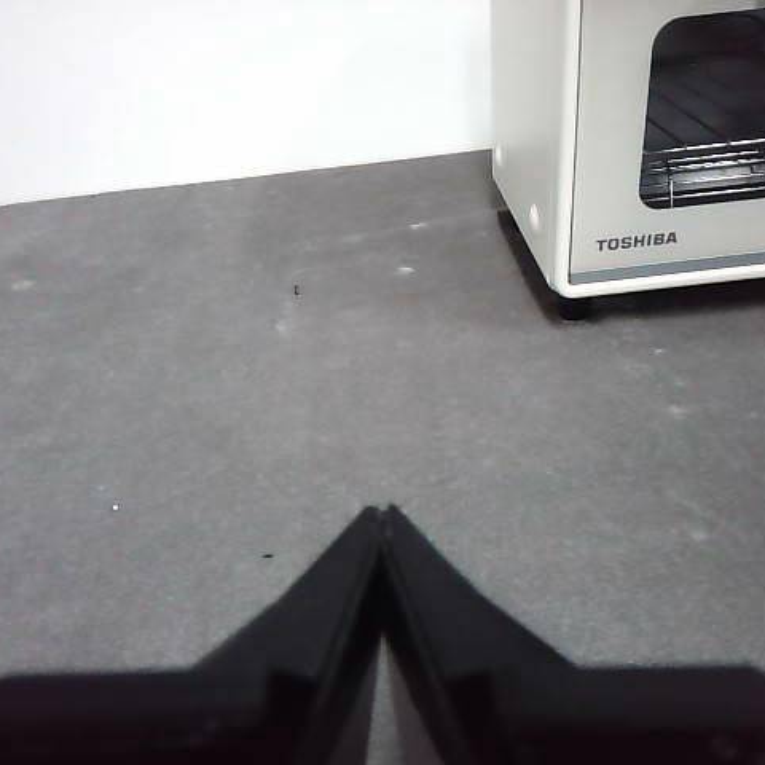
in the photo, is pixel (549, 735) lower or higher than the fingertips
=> Pixel (549, 735) is lower in the photo.
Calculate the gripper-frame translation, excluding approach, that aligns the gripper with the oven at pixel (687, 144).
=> About 146 millimetres to the right and 57 millimetres up.
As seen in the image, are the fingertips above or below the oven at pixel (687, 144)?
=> In the image, the fingertips are below the oven at pixel (687, 144).
